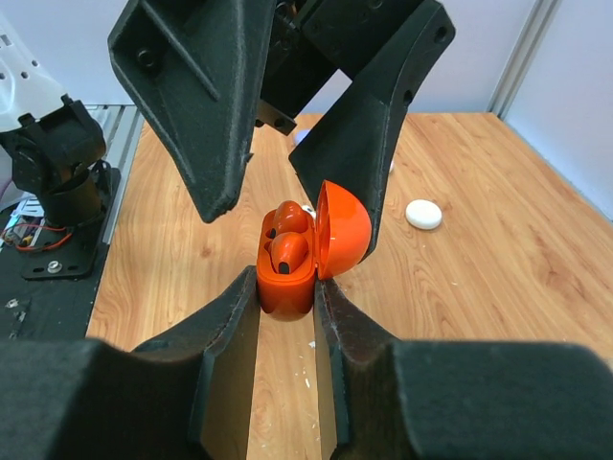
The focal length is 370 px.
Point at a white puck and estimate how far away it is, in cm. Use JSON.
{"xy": [422, 213], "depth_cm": 51.1}
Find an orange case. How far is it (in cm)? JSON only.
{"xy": [337, 239], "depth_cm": 11.7}
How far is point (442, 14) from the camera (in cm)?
16.1
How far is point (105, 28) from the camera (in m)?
0.599
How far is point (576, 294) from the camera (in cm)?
45.3
